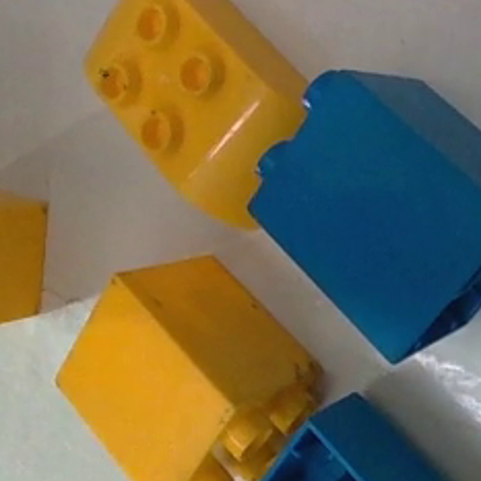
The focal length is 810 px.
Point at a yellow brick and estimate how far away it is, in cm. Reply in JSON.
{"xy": [186, 378], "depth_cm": 15.4}
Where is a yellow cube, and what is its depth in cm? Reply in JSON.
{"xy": [186, 71], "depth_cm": 16.5}
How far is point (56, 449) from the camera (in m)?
0.220
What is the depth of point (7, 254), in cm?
21.0
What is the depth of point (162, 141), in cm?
16.9
